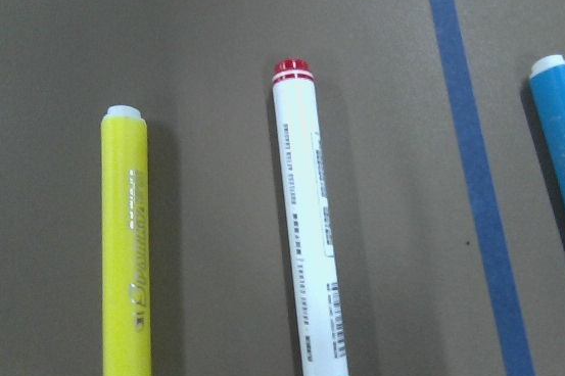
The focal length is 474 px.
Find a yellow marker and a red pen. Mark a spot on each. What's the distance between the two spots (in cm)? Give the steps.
Yellow marker: pixel (126, 258), depth ≈ 16.2 cm
Red pen: pixel (311, 258), depth ≈ 16.1 cm
Offset in the image plane ≈ 6.3 cm
Depth offset = 16.2 − 16.1 = 0.1 cm
Distance = √(offset in the image plane² + depth offset²) = √(6.3² + 0.1²) = 6.3 cm
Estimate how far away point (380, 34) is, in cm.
19.1
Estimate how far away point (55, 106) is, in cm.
18.5
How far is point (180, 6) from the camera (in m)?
0.193
